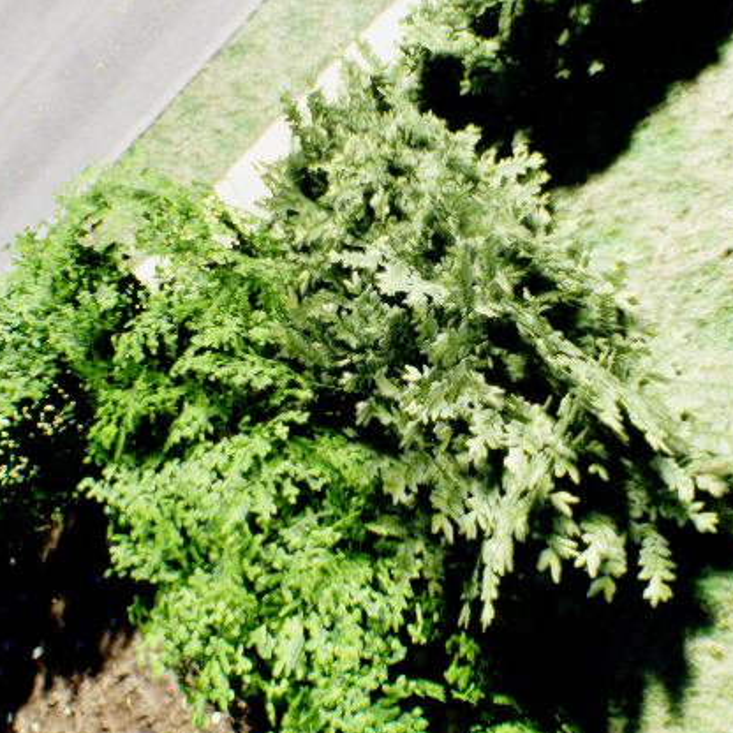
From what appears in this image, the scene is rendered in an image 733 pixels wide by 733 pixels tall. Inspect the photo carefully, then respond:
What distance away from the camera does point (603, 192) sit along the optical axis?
4.14 m

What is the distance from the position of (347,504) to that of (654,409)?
177cm

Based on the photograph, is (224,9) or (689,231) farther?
(224,9)

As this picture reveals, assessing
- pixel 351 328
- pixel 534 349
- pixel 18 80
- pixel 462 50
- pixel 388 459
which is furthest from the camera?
pixel 18 80

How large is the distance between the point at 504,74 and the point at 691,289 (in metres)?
2.13

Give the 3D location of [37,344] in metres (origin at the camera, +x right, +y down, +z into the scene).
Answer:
(-2.46, -0.20, 4.53)

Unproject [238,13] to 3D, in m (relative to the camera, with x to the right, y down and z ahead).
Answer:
(-1.74, -4.88, 7.49)

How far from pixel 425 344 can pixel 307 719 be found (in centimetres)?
174

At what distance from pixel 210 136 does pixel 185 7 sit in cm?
302

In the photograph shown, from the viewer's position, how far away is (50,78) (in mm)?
9990

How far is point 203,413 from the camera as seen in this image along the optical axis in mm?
3501

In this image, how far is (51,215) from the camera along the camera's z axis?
8.64 m

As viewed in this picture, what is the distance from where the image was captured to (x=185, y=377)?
4468 millimetres

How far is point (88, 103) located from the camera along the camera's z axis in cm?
900

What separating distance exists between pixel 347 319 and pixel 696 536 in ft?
8.16

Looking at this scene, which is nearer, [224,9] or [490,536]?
[490,536]

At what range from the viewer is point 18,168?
9.64 m

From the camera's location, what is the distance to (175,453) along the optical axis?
146 inches

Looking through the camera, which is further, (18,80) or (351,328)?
(18,80)

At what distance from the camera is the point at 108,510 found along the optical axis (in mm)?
3456

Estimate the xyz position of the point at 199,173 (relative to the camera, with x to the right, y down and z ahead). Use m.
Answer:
(-1.98, -2.35, 6.79)

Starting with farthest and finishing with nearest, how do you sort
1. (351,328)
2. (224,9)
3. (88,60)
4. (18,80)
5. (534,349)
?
(18,80)
(88,60)
(224,9)
(351,328)
(534,349)

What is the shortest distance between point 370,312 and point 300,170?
164cm
